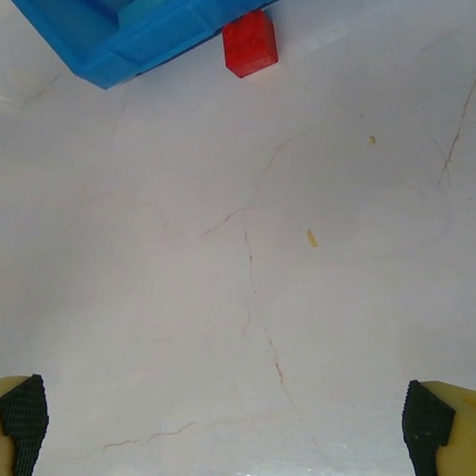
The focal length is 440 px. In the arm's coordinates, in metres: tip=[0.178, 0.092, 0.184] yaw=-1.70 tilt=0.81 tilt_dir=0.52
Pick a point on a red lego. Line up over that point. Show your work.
Red lego: pixel (249, 38)
Where the gripper would land: (397, 344)
Error right in the image ≈ -0.078 m
Error up in the image ≈ 0.198 m
Image right, in the arm's axes = (cos(yaw), sin(yaw)) = (cos(-1.70), sin(-1.70)) = (-0.129, -0.992)
Image up, in the arm's axes = (-sin(yaw), cos(yaw)) = (0.992, -0.129)
Move = error right × image right + error up × image up = -0.078 × (-0.129, -0.992) + 0.198 × (0.992, -0.129) = (0.206, 0.052) m
Goal = tip + move = (0.178, 0.092) + (0.206, 0.052) = (0.384, 0.144) m
Length of the move = √(0.206² + 0.052²) = 0.212 m
Lined up already (within 0.02 m)? 0.212 ≥ 0.02, so no
